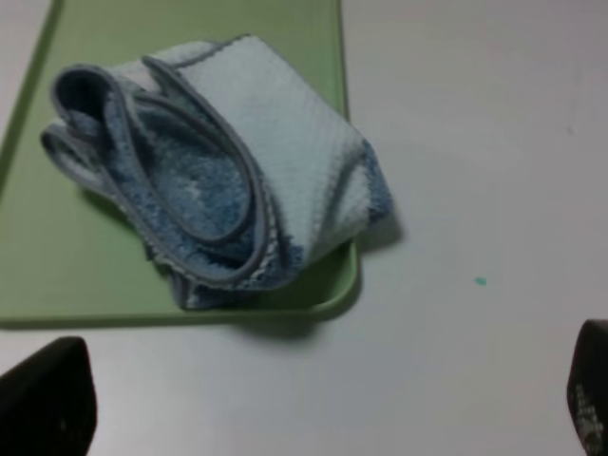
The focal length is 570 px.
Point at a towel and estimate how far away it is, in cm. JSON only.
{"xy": [241, 180], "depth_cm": 34.7}
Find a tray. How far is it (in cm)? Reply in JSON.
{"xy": [74, 270], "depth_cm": 39.6}
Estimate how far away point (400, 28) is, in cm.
55.7
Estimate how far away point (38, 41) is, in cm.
51.5
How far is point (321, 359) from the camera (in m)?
0.37
